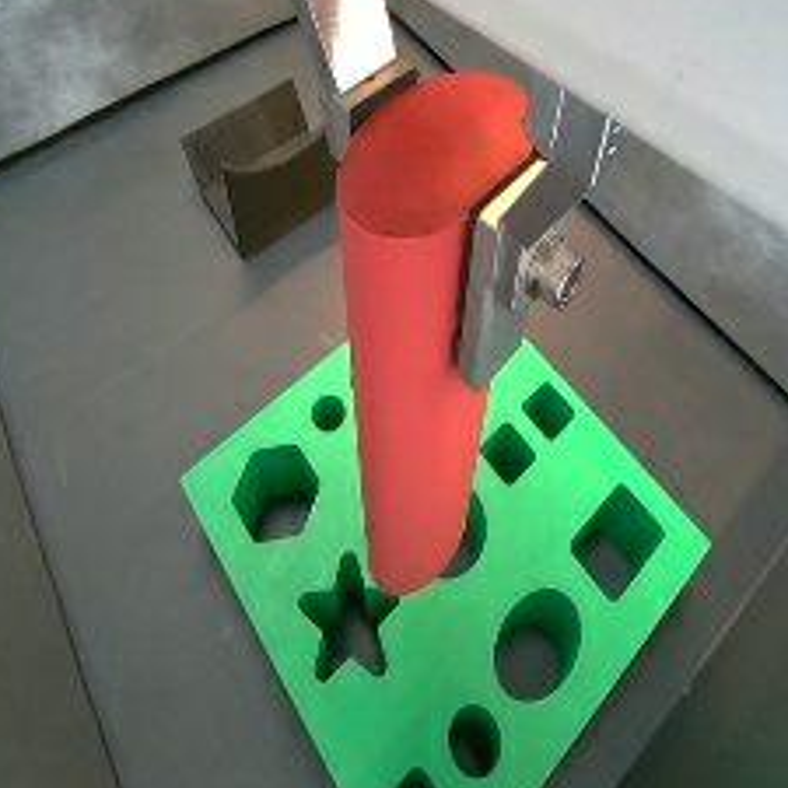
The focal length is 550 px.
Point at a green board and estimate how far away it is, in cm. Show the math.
Location: (471, 691)
Opposite edges: (293, 699), (610, 434)
Apparent size = √((610 - 293)² + (699 - 434)²) = 413 px
True size ≈ 22.7 cm
Distance from the camera = focal length × true size / apparent size = 550 × 22.7 / 413 = 30.2 cm
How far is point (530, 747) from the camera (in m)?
0.276
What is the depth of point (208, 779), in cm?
31.3
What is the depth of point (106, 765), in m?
0.309
